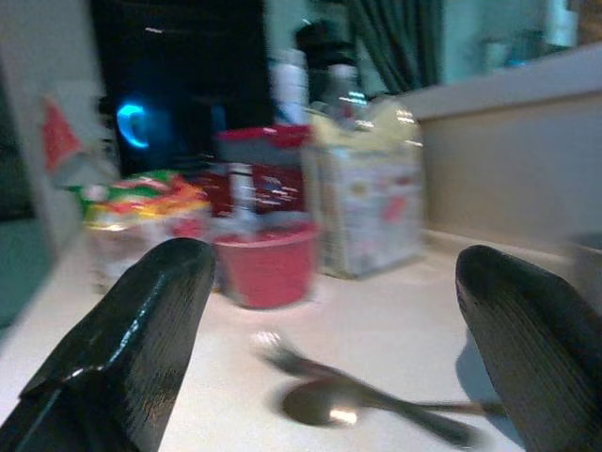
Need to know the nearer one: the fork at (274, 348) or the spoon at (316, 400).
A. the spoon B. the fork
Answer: A
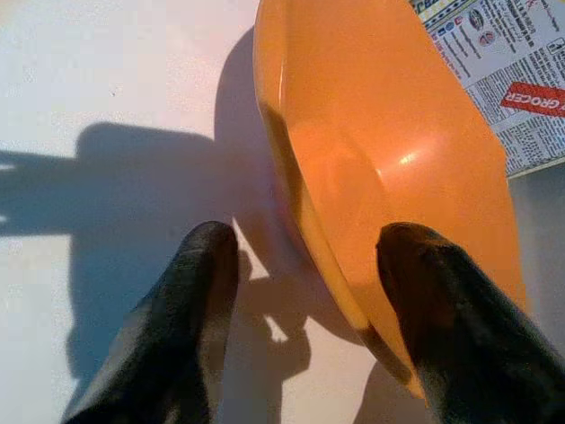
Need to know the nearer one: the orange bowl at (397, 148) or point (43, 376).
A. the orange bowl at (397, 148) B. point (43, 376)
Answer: B
